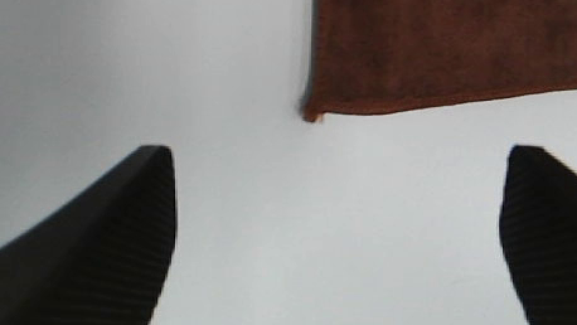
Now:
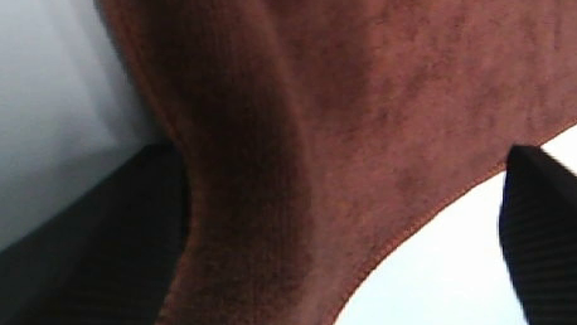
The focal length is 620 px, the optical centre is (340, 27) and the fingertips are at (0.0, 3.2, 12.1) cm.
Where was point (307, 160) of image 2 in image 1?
[428, 16]
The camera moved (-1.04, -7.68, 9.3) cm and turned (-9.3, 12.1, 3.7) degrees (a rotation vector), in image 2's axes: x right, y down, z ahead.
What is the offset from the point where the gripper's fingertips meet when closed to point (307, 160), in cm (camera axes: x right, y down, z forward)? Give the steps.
Same point in image 1: (428, 16)
Lens distortion: small
With the camera's turn undone = (428, 16) rotated by (9.3, -12.1, -3.7) degrees = (292, -87)
Shift in y = -87 - 160 = -247 px
Pixels from centre = -87 - 27 = -114 px
Depth = (focal length * move down - pixels from centre * move ahead) / shift = (620 * (-7.68) - (-114) * 9.3) / (-247) = (-4761.6 - (-1060.2)) / (-247) = -3701.4 / (-247) = 15.0 cm
Right of the camera = (x - centre x) * depth / focal length = (307 - 340) * 15.0 / 620 = -0.8 cm
Down from the camera = (y - centre y) * depth / focal length = (160 - 27) * 15.0 / 620 = 3.2 cm
From the fingertips = (right, down, depth) - fingertips = (-0.8, 3.2, 15.0) - (0.0, 3.2, 12.1) = (-0.8, 0.0, 2.9) cm
If I closed now, would that point be between the fingertips? no
